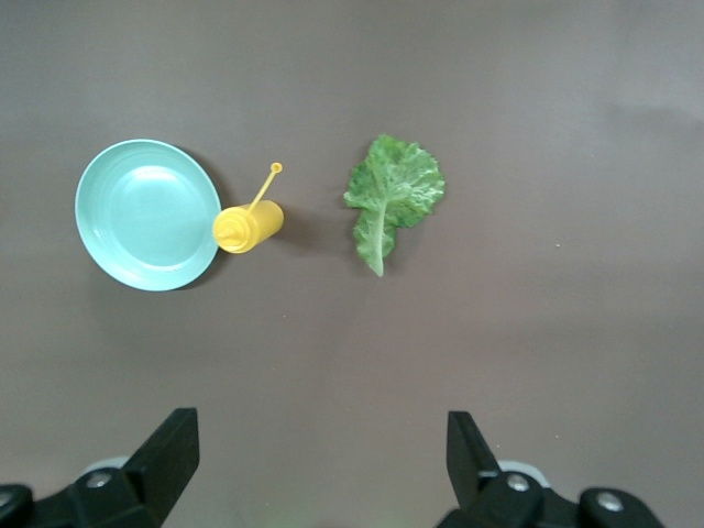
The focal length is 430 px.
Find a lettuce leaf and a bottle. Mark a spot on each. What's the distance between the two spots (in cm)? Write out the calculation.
Lettuce leaf: pixel (393, 197), depth ≈ 53.7 cm
Bottle: pixel (250, 223), depth ≈ 43.1 cm
Offset in the image plane ≈ 16.0 cm
Depth offset = 53.7 − 43.1 = 10.6 cm
Total distance = √(offset in the image plane² + depth offset²) = √(16.0² + 10.6²) = 19.2 cm
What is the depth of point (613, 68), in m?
0.512
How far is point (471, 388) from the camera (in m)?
0.607
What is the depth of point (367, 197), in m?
0.546
